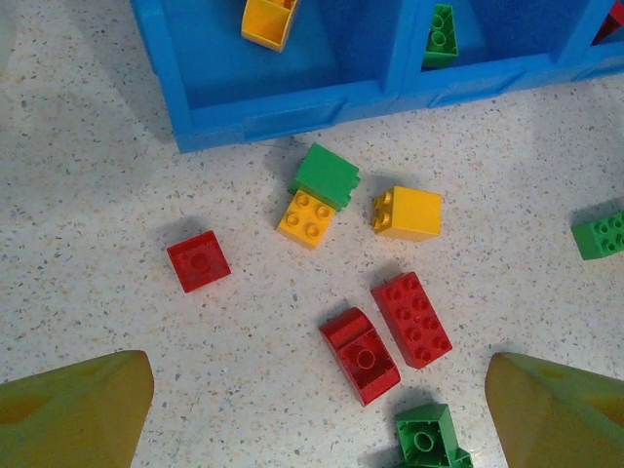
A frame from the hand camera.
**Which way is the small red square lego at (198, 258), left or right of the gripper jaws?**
Left.

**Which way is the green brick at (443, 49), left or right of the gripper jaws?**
Right.

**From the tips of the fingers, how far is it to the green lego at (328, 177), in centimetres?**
18.9 cm.

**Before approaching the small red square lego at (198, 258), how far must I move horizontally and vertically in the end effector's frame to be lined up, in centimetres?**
7.8 cm left; 5.4 cm down.

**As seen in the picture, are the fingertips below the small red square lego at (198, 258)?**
Yes.

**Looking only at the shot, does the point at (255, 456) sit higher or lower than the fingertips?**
Lower.

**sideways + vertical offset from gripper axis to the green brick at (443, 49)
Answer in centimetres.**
10.5 cm right; 6.7 cm up.

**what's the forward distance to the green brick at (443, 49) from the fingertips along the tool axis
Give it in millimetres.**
293 mm.

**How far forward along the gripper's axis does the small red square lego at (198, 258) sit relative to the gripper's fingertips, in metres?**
0.144 m.

